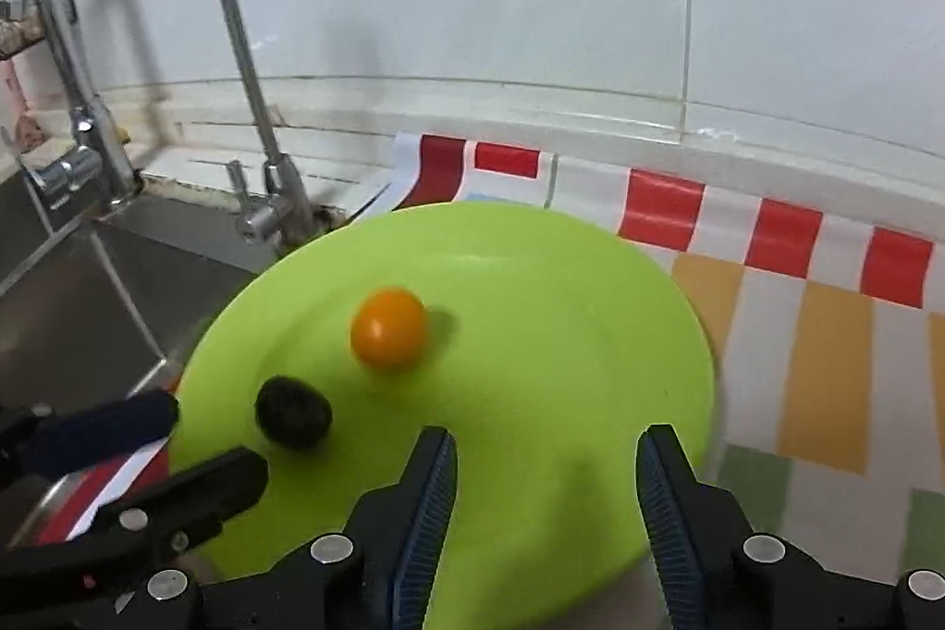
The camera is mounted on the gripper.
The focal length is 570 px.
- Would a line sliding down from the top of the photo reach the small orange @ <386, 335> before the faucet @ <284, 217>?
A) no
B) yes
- A
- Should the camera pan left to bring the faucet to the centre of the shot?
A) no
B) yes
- B
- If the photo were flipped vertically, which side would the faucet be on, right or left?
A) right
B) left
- B
